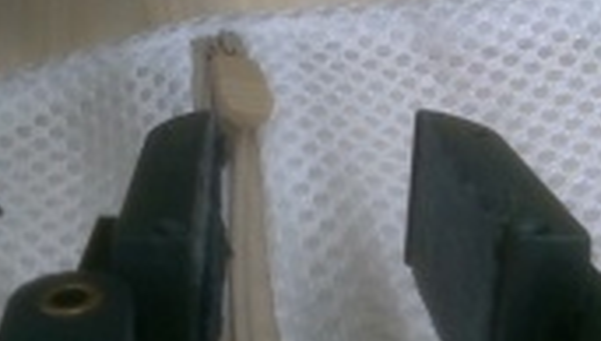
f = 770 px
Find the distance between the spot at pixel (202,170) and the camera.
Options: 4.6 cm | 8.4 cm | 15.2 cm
8.4 cm
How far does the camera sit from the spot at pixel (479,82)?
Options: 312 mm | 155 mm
155 mm
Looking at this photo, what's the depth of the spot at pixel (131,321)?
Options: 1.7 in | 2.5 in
2.5 in
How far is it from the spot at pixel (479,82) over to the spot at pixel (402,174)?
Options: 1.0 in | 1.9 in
1.0 in
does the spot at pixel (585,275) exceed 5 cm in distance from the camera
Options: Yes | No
Yes
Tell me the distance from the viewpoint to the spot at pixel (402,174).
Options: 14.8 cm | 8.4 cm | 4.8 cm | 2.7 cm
14.8 cm
